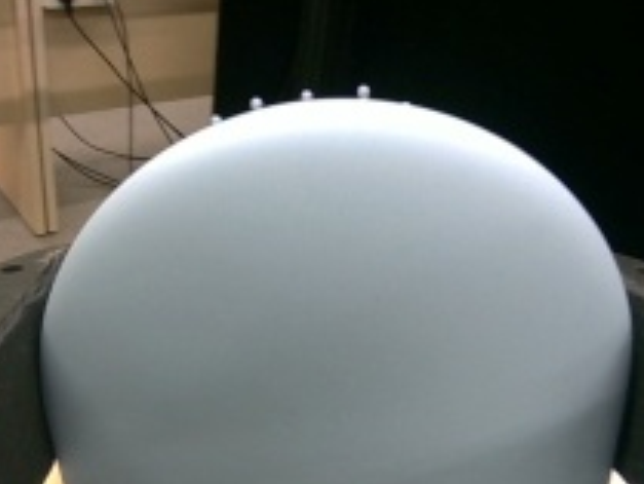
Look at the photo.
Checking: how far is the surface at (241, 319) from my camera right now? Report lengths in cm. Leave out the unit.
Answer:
7.5
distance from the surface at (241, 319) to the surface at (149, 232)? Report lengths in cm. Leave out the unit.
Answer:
1.5
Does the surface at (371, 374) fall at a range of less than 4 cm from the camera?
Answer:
No.
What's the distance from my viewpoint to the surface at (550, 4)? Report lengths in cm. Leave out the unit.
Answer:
110.1
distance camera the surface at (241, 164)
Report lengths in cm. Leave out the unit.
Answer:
7.7
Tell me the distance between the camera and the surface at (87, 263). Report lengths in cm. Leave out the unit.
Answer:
7.8
